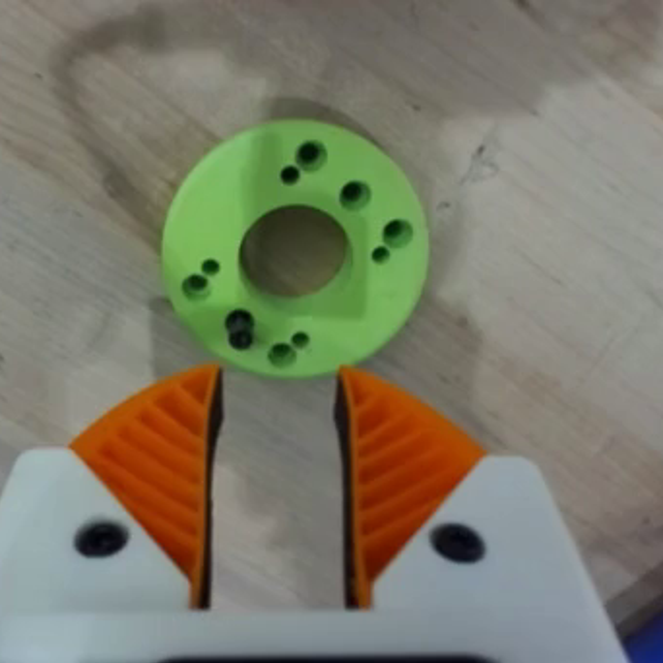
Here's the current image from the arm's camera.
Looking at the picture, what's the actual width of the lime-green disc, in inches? 3.4
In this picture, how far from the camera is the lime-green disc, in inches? 8.6
